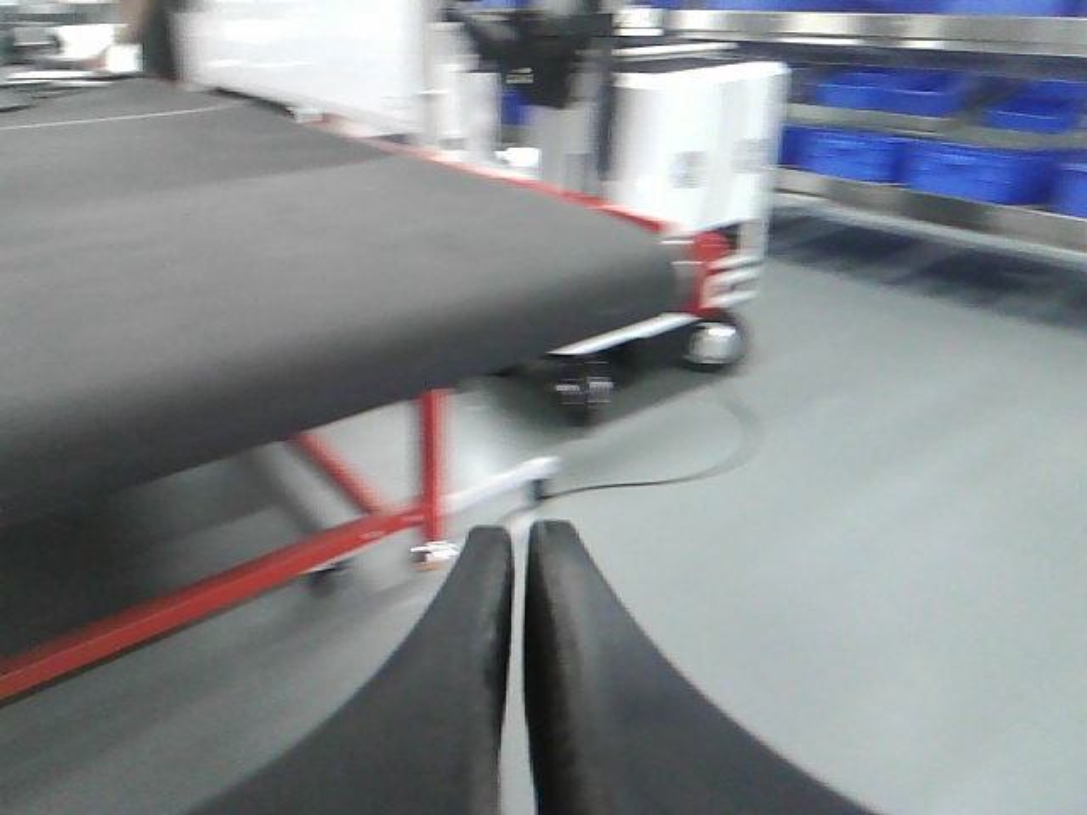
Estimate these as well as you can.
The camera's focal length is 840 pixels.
### is the blue bin at pixel (960, 170) thinner than 22 cm across
Yep.

### How far from the camera would you say the blue bin at pixel (960, 170) is, in centimetres? Number only.
277

